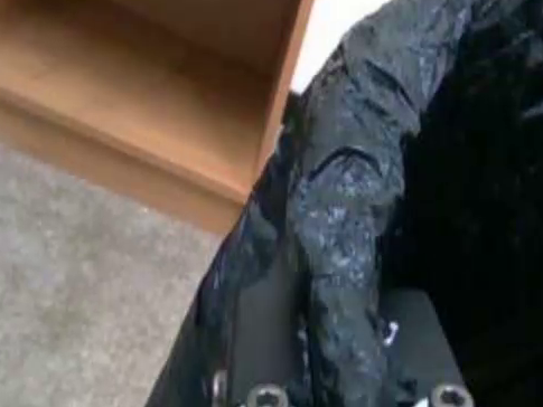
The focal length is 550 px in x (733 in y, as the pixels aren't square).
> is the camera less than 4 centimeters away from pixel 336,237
no
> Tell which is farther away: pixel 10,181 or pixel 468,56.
Pixel 10,181 is the farther one.
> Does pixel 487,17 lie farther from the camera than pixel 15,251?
no
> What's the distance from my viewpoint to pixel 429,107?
Roughly 13.0 centimeters from the viewpoint.
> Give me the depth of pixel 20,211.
Somewhere near 63.0 centimeters.
